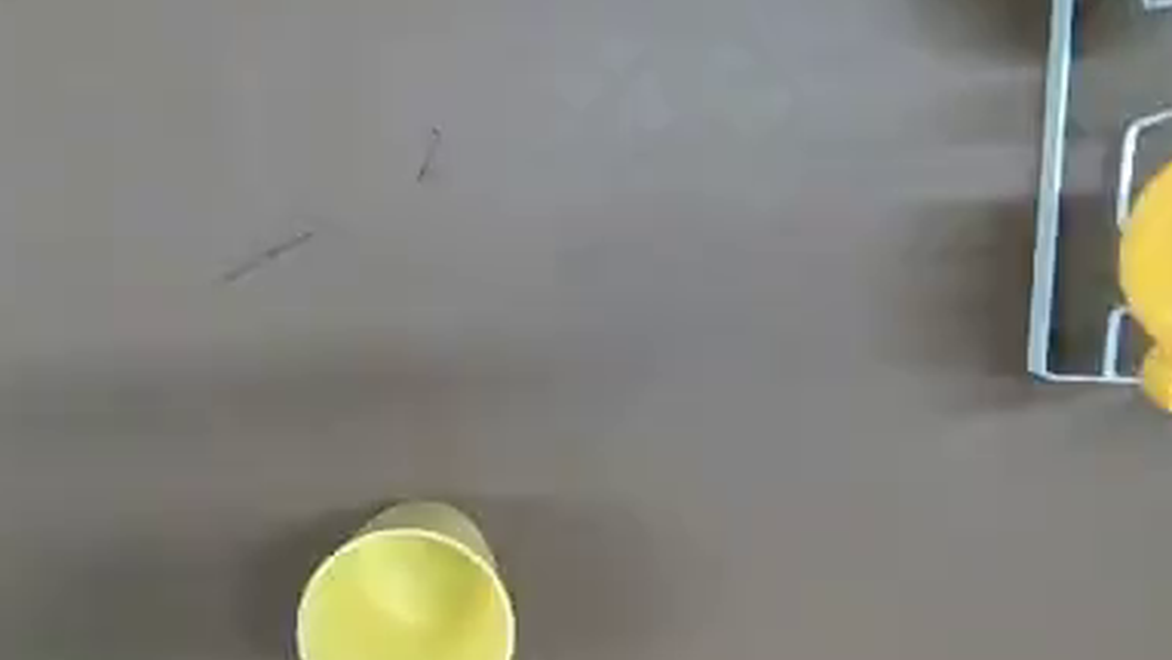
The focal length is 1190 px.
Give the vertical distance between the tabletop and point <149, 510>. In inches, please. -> ~0.0 inches
